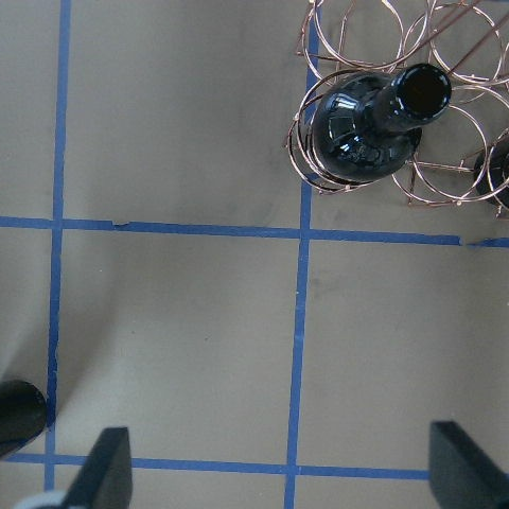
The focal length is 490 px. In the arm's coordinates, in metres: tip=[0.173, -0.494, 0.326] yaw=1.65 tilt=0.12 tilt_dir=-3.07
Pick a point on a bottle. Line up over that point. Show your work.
Bottle: pixel (368, 121)
Where the gripper would land: (253, 315)
Error right in the picture: about 0.066 m
Error up in the picture: about 0.135 m
Picture right, in the arm's axes = (cos(yaw), sin(yaw)) = (cos(1.65), sin(1.65)) = (-0.079, 0.997)
Picture up, in the arm's axes = (-sin(yaw), cos(yaw)) = (-0.997, -0.079)
Move = error right * picture right + error up * picture up = 0.066 * (-0.079, 0.997) + 0.135 * (-0.997, -0.079) = (-0.140, 0.055) m
Goal = tip + move = (0.173, -0.494) + (-0.140, 0.055) = (0.033, -0.439) m
Distance to move = sqrt((-0.140)^2 + 0.055^2) = 0.150 m
Lined up before moving (within 0.02 m)? 0.150 >= 0.02, so no
